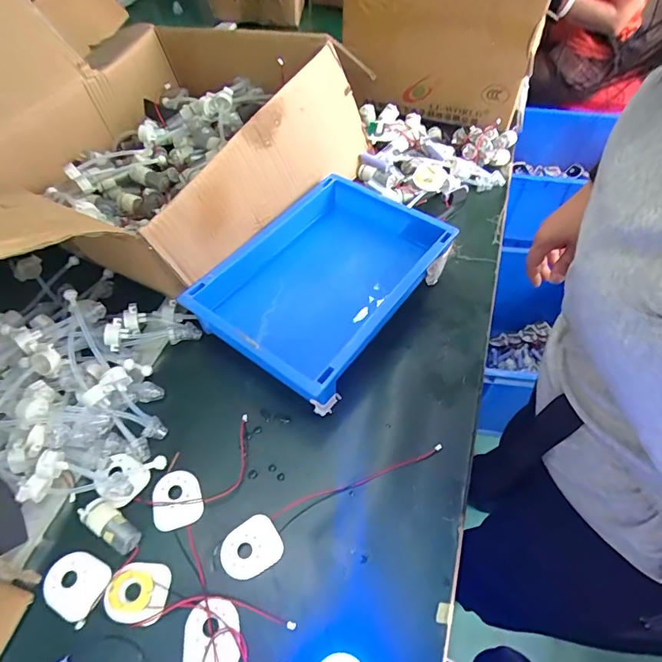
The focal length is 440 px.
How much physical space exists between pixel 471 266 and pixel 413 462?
33.3 centimetres

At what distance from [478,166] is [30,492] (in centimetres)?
79.8

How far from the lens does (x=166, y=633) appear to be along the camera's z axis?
1.317 ft

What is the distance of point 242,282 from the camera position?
585 mm

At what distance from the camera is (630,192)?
225mm

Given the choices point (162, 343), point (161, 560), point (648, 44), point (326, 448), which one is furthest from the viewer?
point (648, 44)

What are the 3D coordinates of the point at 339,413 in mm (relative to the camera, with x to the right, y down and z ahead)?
(11, 100, 531)

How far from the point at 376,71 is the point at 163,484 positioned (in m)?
0.795

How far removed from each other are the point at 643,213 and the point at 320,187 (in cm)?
50.5

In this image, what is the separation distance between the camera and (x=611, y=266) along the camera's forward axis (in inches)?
8.86

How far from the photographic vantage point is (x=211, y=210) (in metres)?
0.543

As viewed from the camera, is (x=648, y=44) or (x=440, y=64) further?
(x=648, y=44)

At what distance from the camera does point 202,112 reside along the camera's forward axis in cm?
73.7

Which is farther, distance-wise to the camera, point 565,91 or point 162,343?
point 565,91

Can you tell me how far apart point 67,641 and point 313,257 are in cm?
51.3

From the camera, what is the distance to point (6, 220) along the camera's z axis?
0.426 metres

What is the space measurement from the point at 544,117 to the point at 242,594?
1738 millimetres

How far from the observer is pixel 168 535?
44.9 cm

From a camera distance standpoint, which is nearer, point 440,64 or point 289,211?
point 289,211

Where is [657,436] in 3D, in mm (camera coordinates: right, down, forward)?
(151, 49, 203)

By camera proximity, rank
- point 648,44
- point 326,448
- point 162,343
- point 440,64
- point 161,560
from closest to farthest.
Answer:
point 161,560, point 326,448, point 162,343, point 440,64, point 648,44

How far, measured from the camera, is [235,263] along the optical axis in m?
0.566

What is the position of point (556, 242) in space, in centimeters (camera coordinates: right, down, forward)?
(25.8, -10.1, 50.2)
